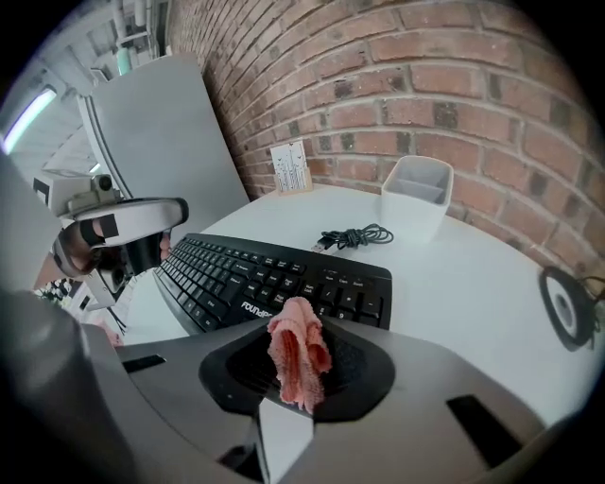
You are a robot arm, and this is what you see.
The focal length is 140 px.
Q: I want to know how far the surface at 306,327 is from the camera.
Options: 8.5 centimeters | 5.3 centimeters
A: 8.5 centimeters
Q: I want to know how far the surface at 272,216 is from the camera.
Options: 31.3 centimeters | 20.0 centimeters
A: 31.3 centimeters
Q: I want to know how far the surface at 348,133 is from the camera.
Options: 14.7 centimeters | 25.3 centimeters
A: 25.3 centimeters
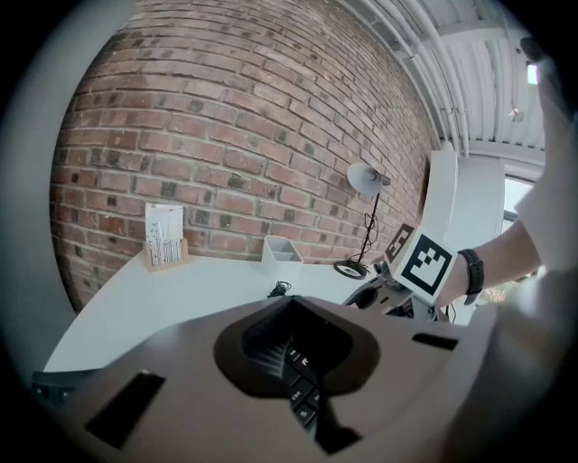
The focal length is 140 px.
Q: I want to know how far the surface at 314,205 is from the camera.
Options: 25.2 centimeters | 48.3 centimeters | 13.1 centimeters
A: 48.3 centimeters
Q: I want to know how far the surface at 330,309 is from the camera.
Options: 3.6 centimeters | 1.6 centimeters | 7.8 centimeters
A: 7.8 centimeters
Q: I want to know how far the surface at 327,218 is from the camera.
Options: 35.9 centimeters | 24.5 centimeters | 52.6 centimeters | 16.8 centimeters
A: 52.6 centimeters
